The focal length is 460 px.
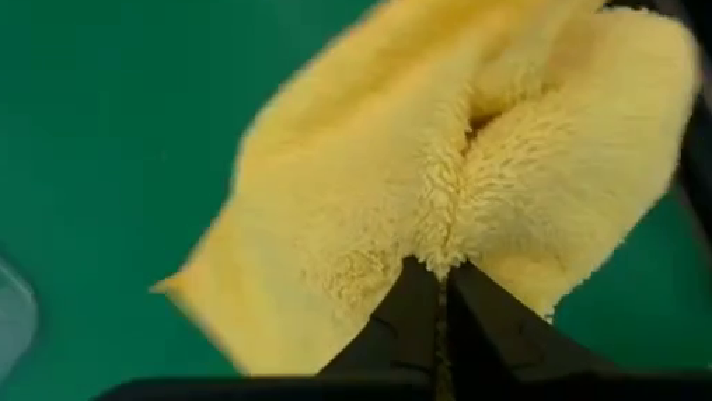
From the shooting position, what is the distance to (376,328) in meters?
0.069

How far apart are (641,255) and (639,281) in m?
0.012

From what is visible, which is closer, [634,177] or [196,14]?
[634,177]

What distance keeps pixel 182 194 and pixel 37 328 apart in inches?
3.62

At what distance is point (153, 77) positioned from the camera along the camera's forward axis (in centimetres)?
22.8

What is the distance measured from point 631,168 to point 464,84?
0.175 feet

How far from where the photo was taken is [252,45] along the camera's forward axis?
0.742ft

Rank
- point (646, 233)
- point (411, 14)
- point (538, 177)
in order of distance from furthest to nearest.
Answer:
point (646, 233) → point (411, 14) → point (538, 177)

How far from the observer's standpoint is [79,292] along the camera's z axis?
22.1 centimetres

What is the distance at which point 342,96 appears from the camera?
15.1cm

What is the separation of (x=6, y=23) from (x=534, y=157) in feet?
0.845

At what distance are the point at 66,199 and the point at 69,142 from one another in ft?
0.091

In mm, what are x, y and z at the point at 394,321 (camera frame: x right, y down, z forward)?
(6, 19, 71)

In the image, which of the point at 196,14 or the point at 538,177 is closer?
the point at 538,177

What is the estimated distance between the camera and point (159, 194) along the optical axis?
0.730 feet

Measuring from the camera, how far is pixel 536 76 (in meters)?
0.129

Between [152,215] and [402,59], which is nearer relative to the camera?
[402,59]

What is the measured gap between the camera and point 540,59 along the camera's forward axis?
0.130 metres

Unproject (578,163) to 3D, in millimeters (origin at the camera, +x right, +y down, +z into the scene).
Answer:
(61, -10, 121)

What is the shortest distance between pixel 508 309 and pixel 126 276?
19.8 centimetres

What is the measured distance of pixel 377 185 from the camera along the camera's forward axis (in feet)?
0.403

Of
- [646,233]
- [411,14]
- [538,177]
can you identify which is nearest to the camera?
[538,177]

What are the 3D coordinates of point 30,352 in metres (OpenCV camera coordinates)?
(-0.151, 0.071, 0.220)
